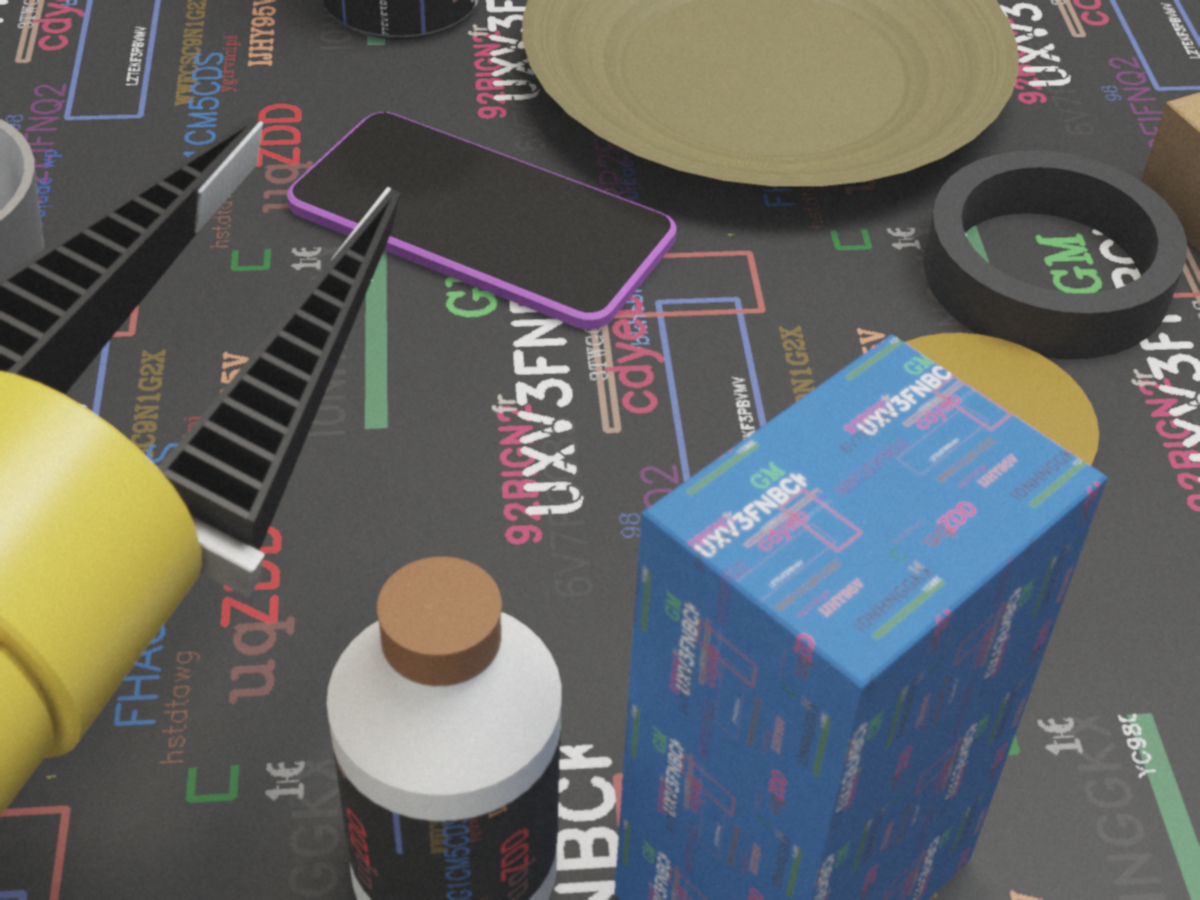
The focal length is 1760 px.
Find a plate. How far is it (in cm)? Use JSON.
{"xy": [777, 81], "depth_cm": 77.9}
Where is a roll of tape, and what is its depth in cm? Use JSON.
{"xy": [1069, 199], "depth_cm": 71.9}
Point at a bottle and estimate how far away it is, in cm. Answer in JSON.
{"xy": [447, 743], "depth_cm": 43.0}
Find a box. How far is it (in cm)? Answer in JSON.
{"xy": [842, 640], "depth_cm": 36.2}
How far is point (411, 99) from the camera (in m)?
0.768
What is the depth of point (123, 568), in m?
0.386
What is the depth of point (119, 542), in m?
0.385
